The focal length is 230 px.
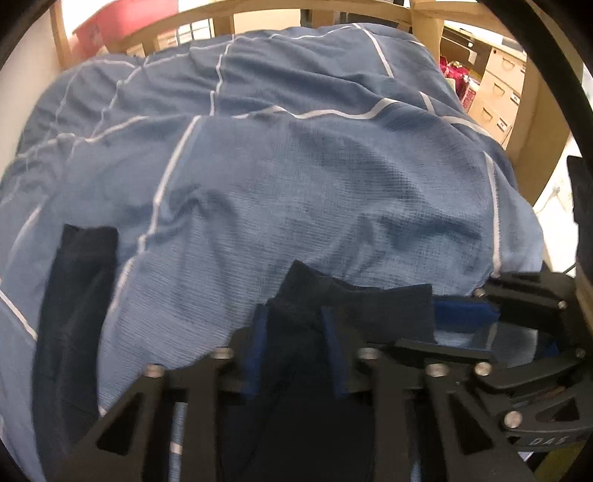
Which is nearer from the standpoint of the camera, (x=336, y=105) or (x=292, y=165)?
(x=292, y=165)

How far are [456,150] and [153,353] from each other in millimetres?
265

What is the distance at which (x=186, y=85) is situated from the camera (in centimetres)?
31.6

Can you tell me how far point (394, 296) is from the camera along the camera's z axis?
10.9cm

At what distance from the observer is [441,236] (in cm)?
12.9

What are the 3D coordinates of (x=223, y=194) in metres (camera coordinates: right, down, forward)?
(-0.052, -0.033, 0.159)

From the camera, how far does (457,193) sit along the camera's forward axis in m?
0.129

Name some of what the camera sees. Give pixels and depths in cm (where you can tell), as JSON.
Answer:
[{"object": "dark navy fabric pants", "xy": [316, 316], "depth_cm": 11.2}, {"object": "wooden bed rail", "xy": [260, 5]}]

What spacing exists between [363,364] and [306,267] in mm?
72

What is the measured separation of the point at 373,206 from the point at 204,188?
0.125 metres

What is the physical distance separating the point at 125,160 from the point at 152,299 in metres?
0.196

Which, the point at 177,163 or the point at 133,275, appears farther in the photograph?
the point at 177,163

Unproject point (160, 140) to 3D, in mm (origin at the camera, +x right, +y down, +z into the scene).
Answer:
(-165, -125, 229)

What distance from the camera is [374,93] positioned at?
0.198 meters

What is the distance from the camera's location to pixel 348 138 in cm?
15.6

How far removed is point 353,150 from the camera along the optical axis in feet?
0.505

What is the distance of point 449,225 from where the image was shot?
0.409 feet

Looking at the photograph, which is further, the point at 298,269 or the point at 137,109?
the point at 137,109
